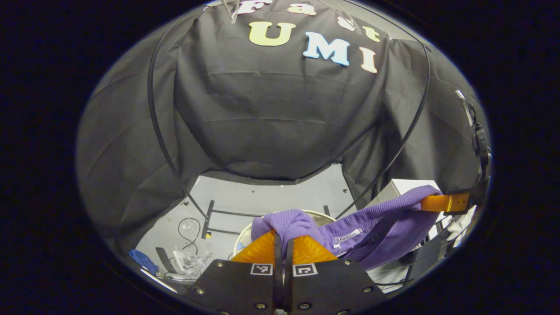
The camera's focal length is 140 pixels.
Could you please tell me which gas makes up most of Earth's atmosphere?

Nitrogen

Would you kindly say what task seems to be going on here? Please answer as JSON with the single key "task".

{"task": "handling a garment with two grippers"}

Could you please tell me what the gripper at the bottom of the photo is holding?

Purple ribbed fabric

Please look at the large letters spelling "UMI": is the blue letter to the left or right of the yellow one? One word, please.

Right

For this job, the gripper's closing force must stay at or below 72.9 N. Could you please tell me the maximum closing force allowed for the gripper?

72.9 N

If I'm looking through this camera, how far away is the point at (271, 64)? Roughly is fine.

682 millimeters

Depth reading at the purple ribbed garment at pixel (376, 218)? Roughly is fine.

157 millimeters

